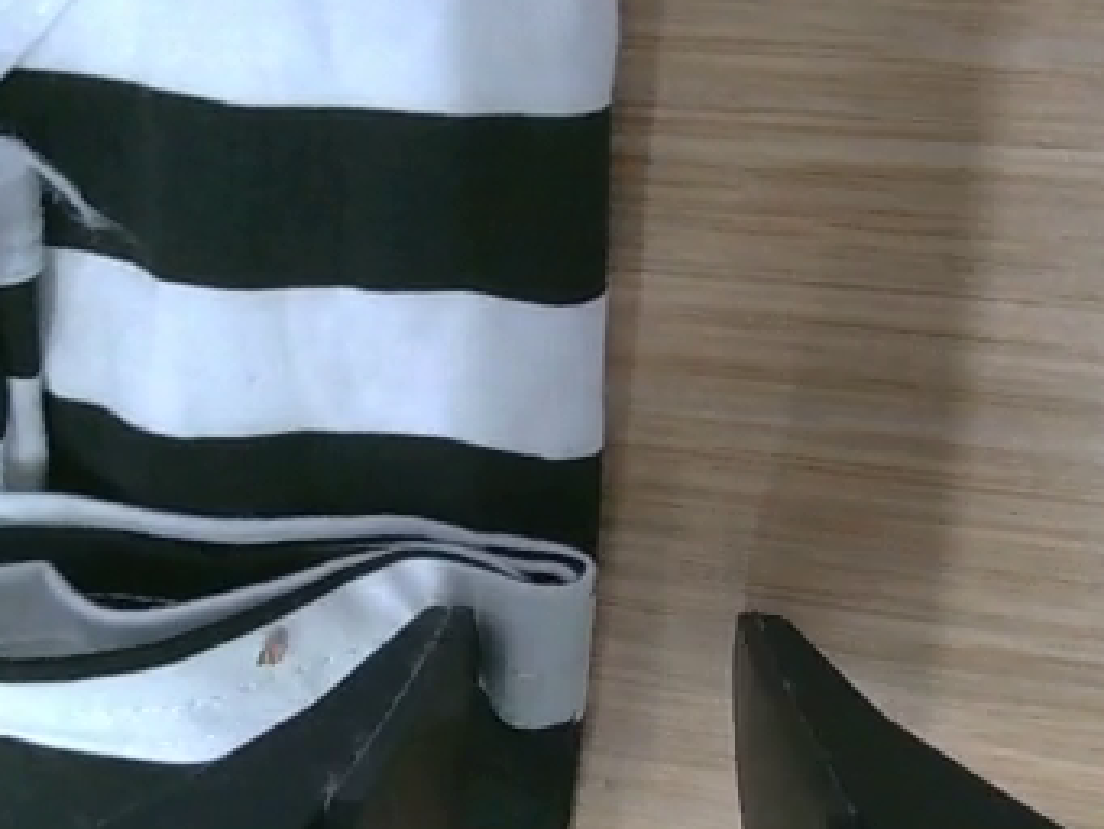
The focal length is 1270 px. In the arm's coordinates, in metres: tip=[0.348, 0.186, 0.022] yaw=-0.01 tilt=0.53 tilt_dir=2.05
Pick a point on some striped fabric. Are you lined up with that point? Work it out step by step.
Striped fabric: at (85, 312)
Going straight down, the gripper lands at: (596, 640)
Gap right in the image: about -0.054 m
Gap up in the image: about 0.038 m
Image right, in the arm's axes = (cos(yaw), sin(yaw)) = (cos(-0.01), sin(-0.01)) = (1.000, -0.010)
Image up, in the arm's axes = (-sin(yaw), cos(yaw)) = (0.010, 1.000)
Move = gap right * image right + gap up * image up = -0.054 * (1.000, -0.010) + 0.038 * (0.010, 1.000) = (-0.054, 0.039) m
Goal = tip + move = (0.348, 0.186) + (-0.054, 0.039) = (0.294, 0.225) m
Length of the move = sqrt((-0.054)^2 + 0.039^2) = 0.067 m
Lined up (within 0.02 m)? 0.067 >= 0.02, so no
